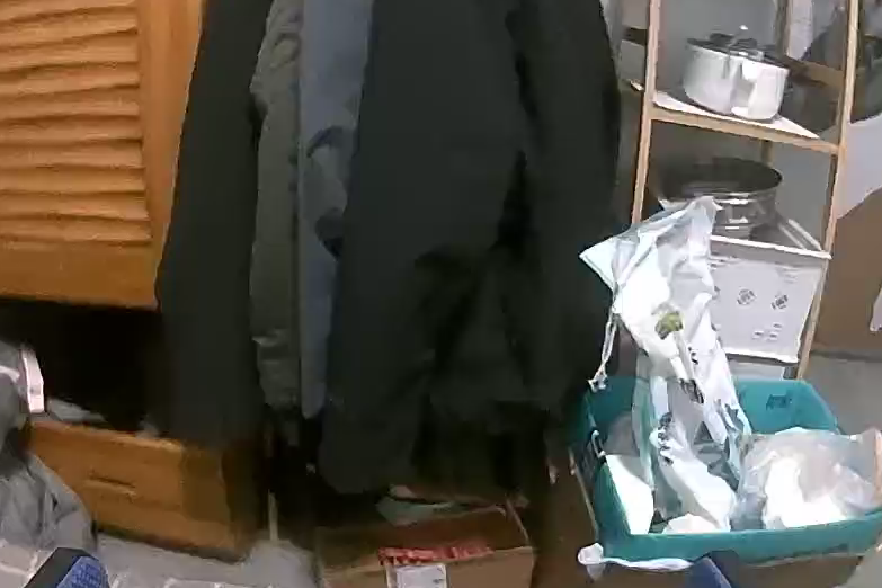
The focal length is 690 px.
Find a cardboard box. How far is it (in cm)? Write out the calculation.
Pixel: (493, 580)
Edge pixels: (314, 545), (534, 559)
Apparent size = sqrt((534 - 314)^2 + (559 - 545)^2) = 220 px
Real size: about 29.5 cm
Depth = focal length * real size / apparent size = 690 * 29.5 / 220 = 92.5 cm
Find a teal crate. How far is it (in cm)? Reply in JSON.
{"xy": [775, 402], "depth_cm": 83.5}
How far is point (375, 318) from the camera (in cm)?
63.2
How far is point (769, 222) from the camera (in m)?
0.900
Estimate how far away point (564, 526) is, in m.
0.776
